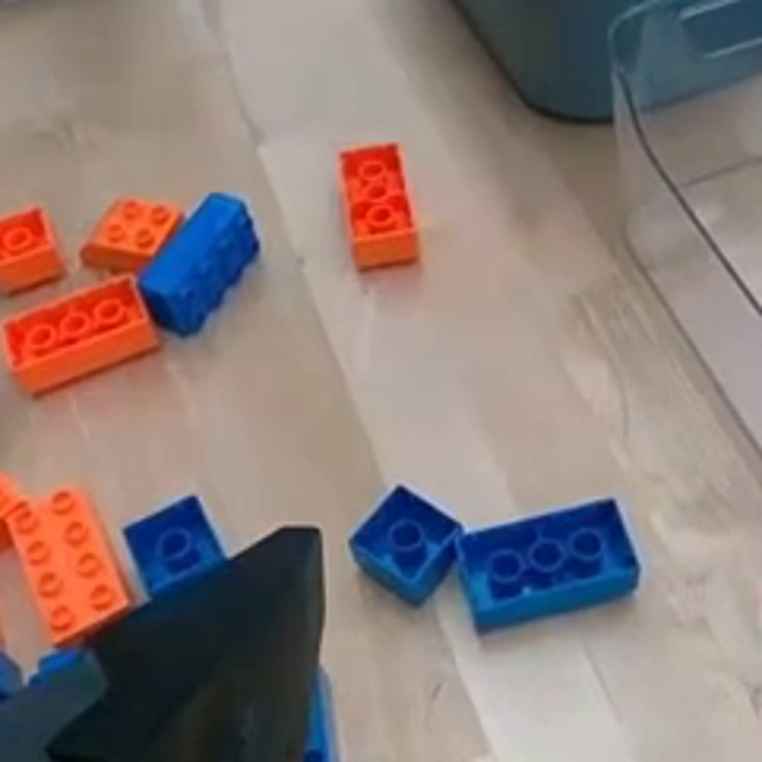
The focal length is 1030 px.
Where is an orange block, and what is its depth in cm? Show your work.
Pixel: (80, 333)
Edges: (7, 363), (142, 310)
Size in pixels = √((142 − 7)² + (363 − 310)²) = 145 px
True size ≈ 6.4 cm
Distance = focal length × true size / size in pixels = 1030 × 6.4 / 145 = 45.5 cm
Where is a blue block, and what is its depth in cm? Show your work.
Pixel: (551, 561)
Edges: (467, 586), (629, 544)
Size in pixels = √((629 − 467)² + (586 − 544)²) = 167 px
True size ≈ 6.4 cm
Distance = focal length × true size / size in pixels = 1030 × 6.4 / 167 = 39.5 cm
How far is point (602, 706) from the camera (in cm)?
37.3
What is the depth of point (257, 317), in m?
0.489
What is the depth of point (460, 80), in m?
0.578
